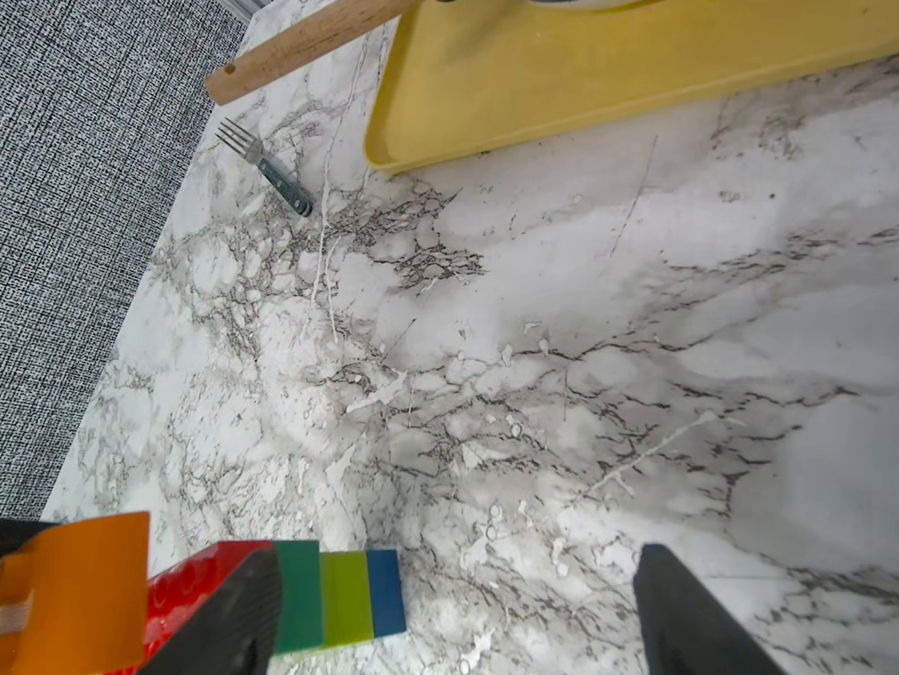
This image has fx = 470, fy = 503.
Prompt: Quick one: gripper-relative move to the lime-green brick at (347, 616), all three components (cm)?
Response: Left 4.3 cm, then down 9.7 cm, then forward 5.5 cm

